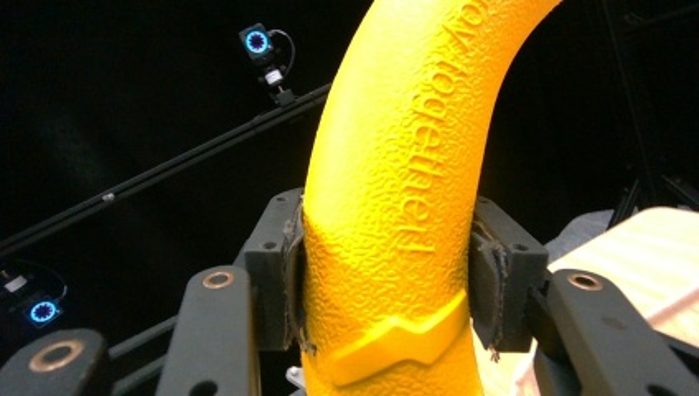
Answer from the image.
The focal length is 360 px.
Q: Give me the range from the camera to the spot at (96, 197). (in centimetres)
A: Around 102.9 cm
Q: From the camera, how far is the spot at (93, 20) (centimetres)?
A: Around 94.1 cm
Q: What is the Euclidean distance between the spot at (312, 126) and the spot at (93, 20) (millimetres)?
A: Around 640 mm
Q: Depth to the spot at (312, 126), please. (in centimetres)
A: Around 111.9 cm
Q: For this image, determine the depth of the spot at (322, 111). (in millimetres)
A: Around 1093 mm
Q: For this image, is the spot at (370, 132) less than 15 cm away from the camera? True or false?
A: True
